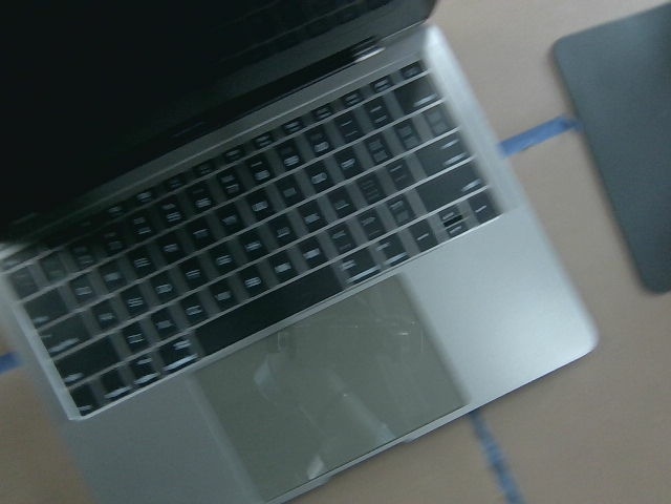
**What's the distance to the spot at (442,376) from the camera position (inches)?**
Around 11.1 in

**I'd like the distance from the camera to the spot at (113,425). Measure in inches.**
Around 11.1 in

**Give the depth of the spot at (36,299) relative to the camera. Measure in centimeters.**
Around 27.9 cm

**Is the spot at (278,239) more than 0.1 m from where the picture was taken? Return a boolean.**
True

